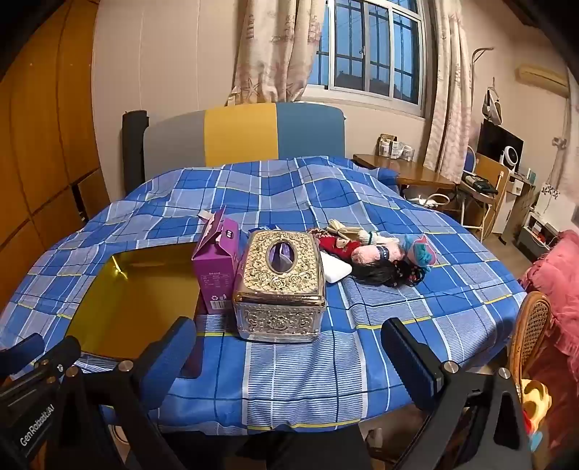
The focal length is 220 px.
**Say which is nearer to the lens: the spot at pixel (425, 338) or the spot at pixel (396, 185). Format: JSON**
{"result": "spot at pixel (425, 338)"}

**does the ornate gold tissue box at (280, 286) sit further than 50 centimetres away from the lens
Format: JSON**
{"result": false}

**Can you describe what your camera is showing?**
A bed with a blue and white checked cover holds a gold-coloured tray, a purple box, an ornate metallic box and a pile of soft items, with a window and a wooden desk behind it and black gripper parts in the foreground.

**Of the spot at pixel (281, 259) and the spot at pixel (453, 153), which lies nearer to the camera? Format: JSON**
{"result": "spot at pixel (281, 259)"}

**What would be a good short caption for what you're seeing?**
Bedroom with items on a bed

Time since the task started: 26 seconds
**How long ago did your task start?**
26 seconds ago

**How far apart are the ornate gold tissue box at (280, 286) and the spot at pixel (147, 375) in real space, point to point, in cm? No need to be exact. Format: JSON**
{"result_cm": 22}

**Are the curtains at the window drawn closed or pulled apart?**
Pulled apart

